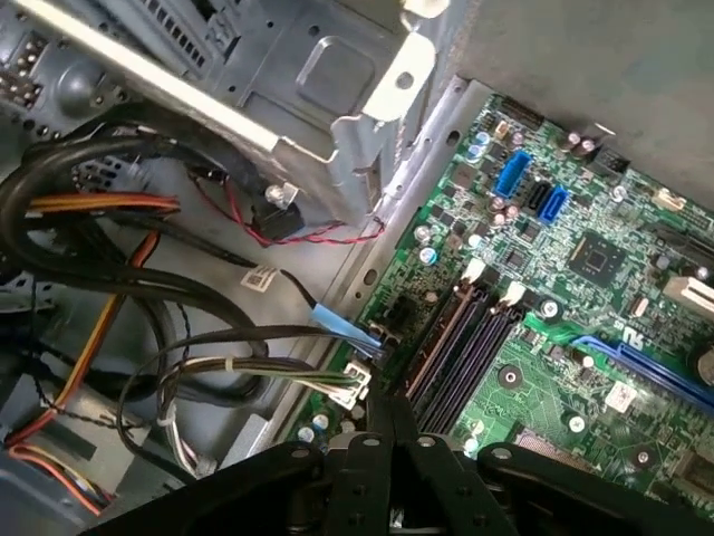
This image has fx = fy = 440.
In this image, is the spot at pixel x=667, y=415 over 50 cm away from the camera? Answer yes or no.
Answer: no
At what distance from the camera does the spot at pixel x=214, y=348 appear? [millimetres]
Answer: about 238 mm
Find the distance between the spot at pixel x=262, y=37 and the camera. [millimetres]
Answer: about 240 mm
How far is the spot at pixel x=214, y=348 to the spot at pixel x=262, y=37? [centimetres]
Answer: about 17.2 cm
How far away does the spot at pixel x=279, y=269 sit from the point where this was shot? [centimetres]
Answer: about 22.6 cm
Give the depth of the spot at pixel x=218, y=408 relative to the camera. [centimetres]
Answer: about 24.0 cm
